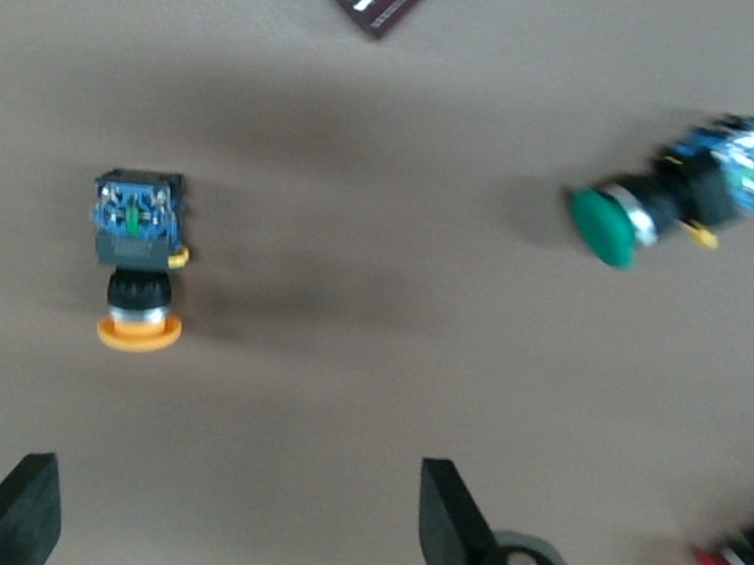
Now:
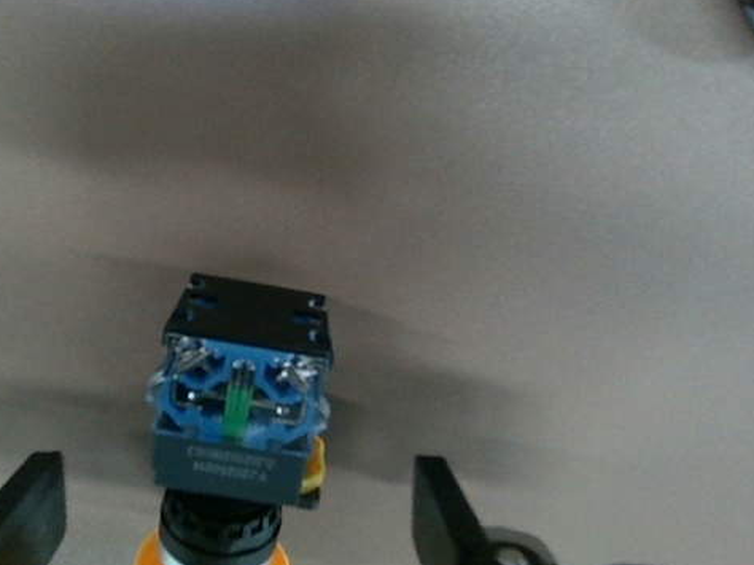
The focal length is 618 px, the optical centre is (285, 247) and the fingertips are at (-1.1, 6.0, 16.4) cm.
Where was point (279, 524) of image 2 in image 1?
[169, 290]
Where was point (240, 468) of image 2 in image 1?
[136, 250]
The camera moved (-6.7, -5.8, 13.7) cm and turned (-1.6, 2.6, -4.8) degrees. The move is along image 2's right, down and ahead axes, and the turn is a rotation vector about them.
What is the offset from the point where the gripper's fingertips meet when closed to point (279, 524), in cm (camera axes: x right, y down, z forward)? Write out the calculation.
In image 1: (169, 290)
Lens distortion: small
With the camera's turn undone = (169, 290) rotated by (1.6, -2.6, 4.8) degrees = (137, 262)
Parallax in y = 262 - 524 = -262 px
Pixels from centre = 262 - 247 = 15 px
Depth = (focal length · move down - pixels from centre · move ahead) / parallax = (618 · (-5.8) - 15 · 13.7) / (-262) = (-3584.4 - 205.5) / (-262) = -3789.9 / (-262) = 14.5 cm
Right of the camera = (x - centre x) · depth / focal length = (279 - 285) · 14.5 / 618 = -0.1 cm
Down from the camera = (y - centre y) · depth / focal length = (524 - 247) · 14.5 / 618 = 6.5 cm
From the fingertips = (right, down, depth) - fingertips = (-0.1, 6.5, 14.5) - (-1.1, 6.0, 16.4) = (1.0, 0.5, -1.9) cm
Would the fingertips close on that exact spot? yes
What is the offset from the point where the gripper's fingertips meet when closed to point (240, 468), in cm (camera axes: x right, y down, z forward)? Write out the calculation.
In image 1: (136, 250)
Lens distortion: small
With the camera's turn undone = (136, 250) rotated by (1.6, -2.6, 4.8) degrees = (107, 219)
Parallax in y = 219 - 468 = -249 px
Pixels from centre = 219 - 247 = -28 px
Depth = (focal length · move down - pixels from centre · move ahead) / parallax = (618 · (-5.8) - (-28) · 13.7) / (-249) = (-3584.4 - (-383.6)) / (-249) = -3200.8 / (-249) = 12.9 cm
Right of the camera = (x - centre x) · depth / focal length = (240 - 285) · 12.9 / 618 = -0.9 cm
Down from the camera = (y - centre y) · depth / focal length = (468 - 247) · 12.9 / 618 = 4.6 cm
From the fingertips = (right, down, depth) - fingertips = (-0.9, 4.6, 12.9) - (-1.1, 6.0, 16.4) = (0.2, -1.4, -3.5) cm
Would the fingertips close on that exact spot? maybe
